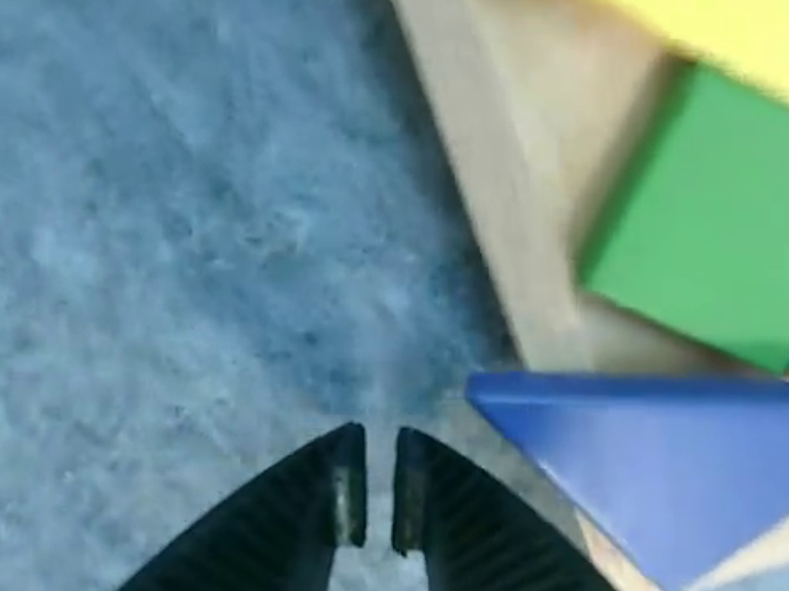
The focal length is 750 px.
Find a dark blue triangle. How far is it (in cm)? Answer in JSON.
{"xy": [687, 467], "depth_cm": 11.0}
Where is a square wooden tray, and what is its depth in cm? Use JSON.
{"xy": [541, 81], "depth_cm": 10.9}
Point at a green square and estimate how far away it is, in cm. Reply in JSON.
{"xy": [739, 227], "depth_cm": 10.8}
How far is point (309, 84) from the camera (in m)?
0.110
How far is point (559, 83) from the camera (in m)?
0.109
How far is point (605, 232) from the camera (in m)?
0.110
